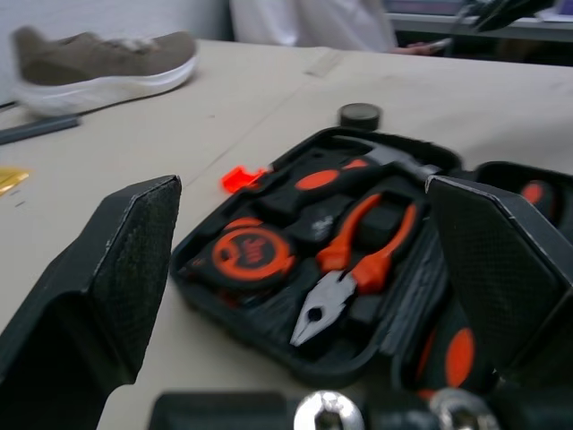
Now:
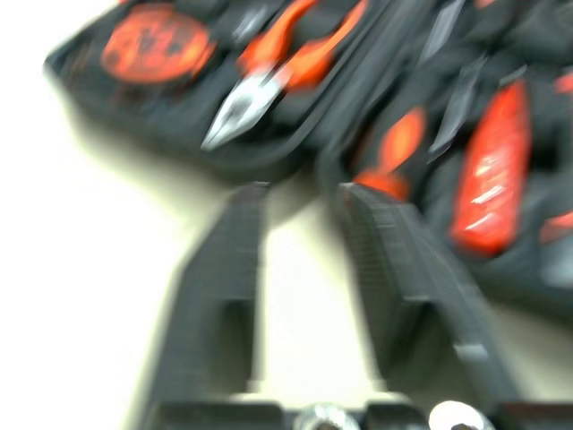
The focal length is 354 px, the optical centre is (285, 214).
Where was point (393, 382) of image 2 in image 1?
on the gripper
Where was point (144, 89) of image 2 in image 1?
[242, 289]
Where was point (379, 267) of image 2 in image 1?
on the gripper
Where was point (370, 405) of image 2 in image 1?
on the gripper
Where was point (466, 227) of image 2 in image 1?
out of view
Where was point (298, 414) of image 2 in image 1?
on the gripper
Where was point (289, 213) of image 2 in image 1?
hidden
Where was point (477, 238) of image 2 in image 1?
out of view
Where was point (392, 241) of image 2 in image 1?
out of view
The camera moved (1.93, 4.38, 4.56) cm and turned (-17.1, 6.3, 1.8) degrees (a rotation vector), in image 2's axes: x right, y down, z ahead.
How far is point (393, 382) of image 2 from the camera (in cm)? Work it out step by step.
Match in image 1: it moves with the camera, so can't triangulate
Estimated depth ≈ 7.0 cm
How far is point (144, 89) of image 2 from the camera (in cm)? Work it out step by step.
Match in image 1: (242, 289)
Lens distortion: small
Corrected for the turn = (242, 289) rotated by (17.1, -6.3, -1.8) degrees = (203, 184)
Disparity in y = 184 - 89 = 95 px
Pixels from centre = 184 - 214 = -30 px
Depth = (focal length · move down - pixels from centre · move ahead) / disparity = (354 · 4.38 - (-30) · 4.56) / 95 = (1550.52 - (-136.8)) / 95 = 1687.32 / 95 = 17.8 cm
